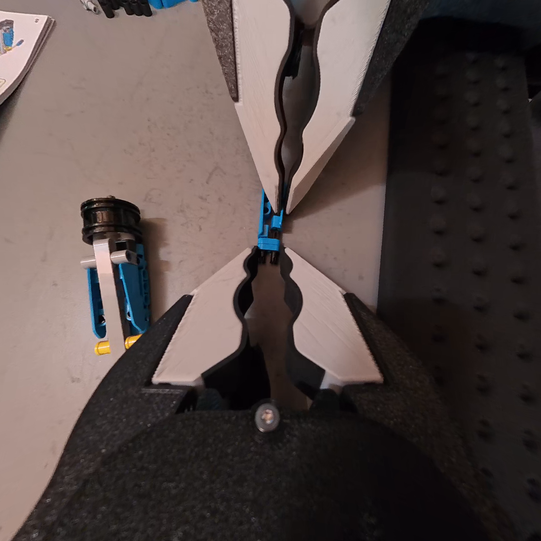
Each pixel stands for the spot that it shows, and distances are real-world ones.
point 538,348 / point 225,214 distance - 203 mm
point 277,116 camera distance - 114 mm
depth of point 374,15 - 90 mm
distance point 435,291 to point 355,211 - 73 mm
